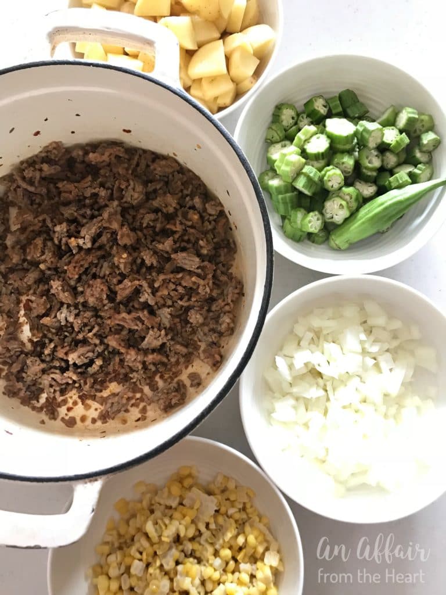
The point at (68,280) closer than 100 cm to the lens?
Yes

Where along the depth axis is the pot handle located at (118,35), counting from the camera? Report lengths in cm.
About 52.6 cm

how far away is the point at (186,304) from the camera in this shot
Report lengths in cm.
About 61.4 cm

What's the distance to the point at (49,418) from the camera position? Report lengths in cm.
About 62.1 cm

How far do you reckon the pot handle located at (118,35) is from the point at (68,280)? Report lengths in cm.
About 20.2 cm

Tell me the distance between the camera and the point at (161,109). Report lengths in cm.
About 55.7 cm

